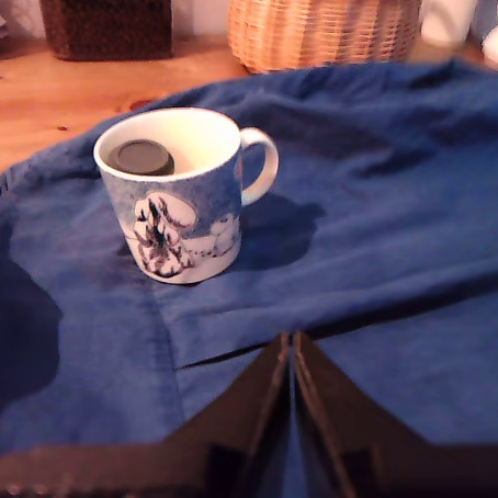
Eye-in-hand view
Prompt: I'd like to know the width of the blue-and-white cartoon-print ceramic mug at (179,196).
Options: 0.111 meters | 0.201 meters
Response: 0.111 meters

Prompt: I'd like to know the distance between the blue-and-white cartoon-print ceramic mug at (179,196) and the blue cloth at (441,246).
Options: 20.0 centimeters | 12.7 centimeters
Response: 20.0 centimeters

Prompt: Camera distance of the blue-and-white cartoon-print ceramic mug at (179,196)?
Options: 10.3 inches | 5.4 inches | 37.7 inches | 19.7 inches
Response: 10.3 inches

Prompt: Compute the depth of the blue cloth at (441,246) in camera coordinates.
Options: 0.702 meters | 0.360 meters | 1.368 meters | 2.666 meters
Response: 0.360 meters

